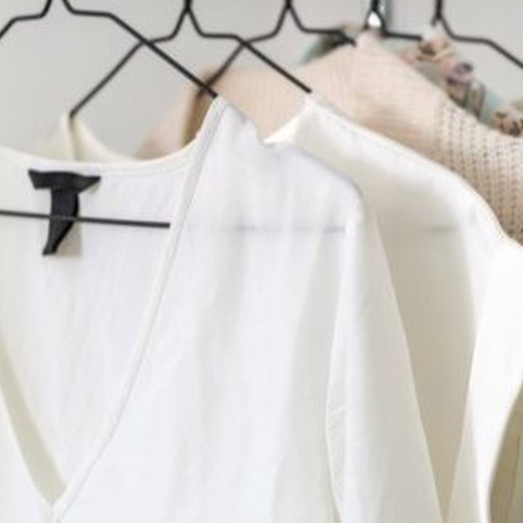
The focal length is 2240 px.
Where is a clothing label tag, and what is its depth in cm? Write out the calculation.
Position in the image: (61, 202)
Edge pixels: (53, 253), (64, 172)
Size in pixels = √((64 - 53)² + (253 - 172)²) = 82 px
Physical size ≈ 4.7 cm
Distance from the camera = focal length × physical size / size in pixels = 2240 × 4.7 / 82 = 128.4 cm
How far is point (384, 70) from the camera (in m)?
1.305
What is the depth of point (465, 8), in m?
1.721
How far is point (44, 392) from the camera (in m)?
1.284
